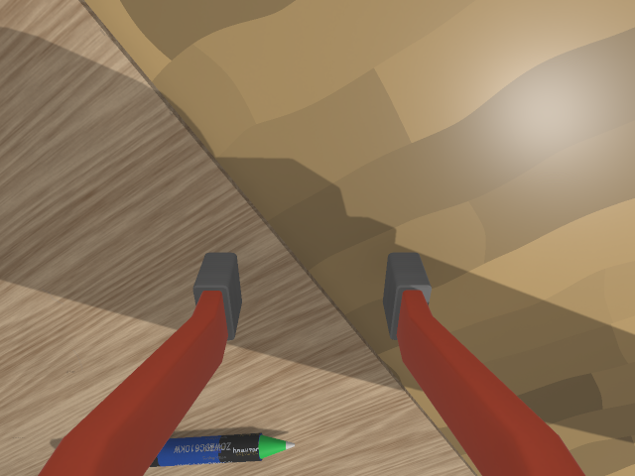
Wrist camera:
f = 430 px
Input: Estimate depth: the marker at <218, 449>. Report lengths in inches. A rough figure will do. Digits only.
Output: 8
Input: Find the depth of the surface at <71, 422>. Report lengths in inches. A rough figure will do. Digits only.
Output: 8
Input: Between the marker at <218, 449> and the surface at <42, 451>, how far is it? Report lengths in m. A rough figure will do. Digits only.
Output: 0.10
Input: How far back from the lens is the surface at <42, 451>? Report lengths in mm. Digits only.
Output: 220
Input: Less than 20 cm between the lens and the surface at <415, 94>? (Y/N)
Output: Y
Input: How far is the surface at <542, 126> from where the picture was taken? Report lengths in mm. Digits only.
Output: 130
